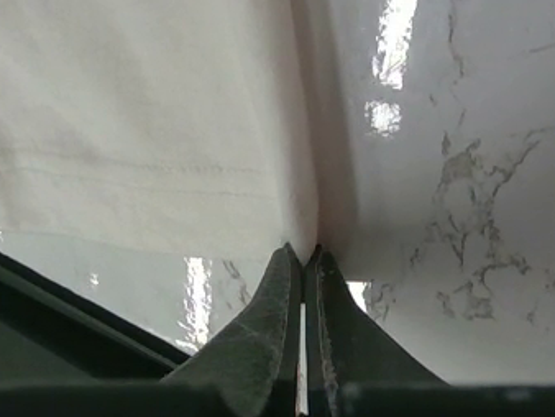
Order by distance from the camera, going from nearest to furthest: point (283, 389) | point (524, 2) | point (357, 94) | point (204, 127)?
point (283, 389) < point (524, 2) < point (357, 94) < point (204, 127)

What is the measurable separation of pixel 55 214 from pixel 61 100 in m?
0.04

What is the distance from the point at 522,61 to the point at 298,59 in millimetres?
45

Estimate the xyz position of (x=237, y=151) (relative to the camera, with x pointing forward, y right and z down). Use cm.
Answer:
(15.0, -0.9, -1.3)

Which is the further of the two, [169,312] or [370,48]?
[169,312]

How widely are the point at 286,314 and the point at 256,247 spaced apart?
0.06m

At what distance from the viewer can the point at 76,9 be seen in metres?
0.16

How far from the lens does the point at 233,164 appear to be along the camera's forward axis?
15.2cm

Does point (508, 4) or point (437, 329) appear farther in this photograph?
point (437, 329)

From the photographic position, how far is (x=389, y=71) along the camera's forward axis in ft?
0.40

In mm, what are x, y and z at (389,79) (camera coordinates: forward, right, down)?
(121, 22, -25)

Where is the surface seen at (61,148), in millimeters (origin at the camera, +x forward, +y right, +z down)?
(183, -61, -17)

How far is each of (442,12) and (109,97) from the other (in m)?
0.09

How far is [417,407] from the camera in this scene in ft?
0.11

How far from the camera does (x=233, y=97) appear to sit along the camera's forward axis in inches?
5.62

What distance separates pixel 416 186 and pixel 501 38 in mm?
35

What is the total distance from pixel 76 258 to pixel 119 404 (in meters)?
0.18

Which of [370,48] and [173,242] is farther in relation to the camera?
[173,242]

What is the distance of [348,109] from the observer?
12.9cm

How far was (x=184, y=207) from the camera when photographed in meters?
0.17

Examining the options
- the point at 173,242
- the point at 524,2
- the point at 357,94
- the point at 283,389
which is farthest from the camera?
the point at 173,242

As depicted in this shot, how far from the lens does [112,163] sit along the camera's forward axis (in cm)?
17.4

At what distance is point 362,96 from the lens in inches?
4.97
